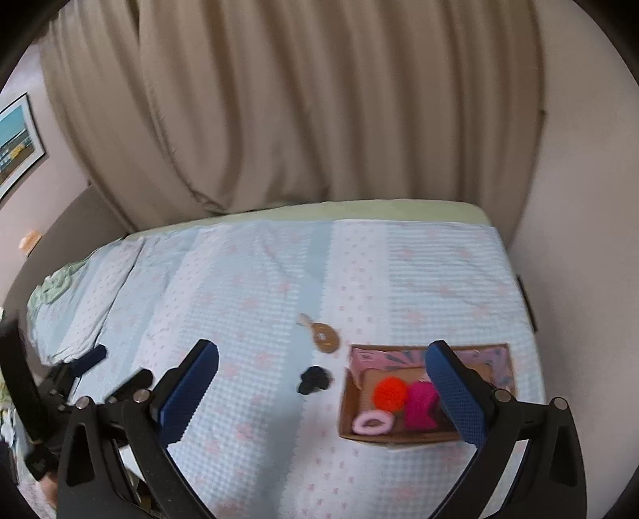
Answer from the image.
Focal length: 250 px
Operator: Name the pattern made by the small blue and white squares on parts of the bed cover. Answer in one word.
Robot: Gingham
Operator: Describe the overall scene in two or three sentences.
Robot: A bed with a pale blue and white patterned cover stands in front of a large beige curtain, with a framed picture on the wall to the left. An open box holding a few colourful items sits on the bed, and a small black item and a brown oval item lie beside it. Black gripper jaws with dark blue pads reach in from the bottom of the view.
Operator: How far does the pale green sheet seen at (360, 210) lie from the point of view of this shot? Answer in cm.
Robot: 84.3 cm
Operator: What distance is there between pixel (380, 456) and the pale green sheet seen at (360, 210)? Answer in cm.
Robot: 74.5 cm
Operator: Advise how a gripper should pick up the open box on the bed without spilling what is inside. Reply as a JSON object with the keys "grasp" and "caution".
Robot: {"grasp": "hold it firmly by its side walls", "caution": "keep it level and lift slowly, because the top is open and there are loose items inside"}
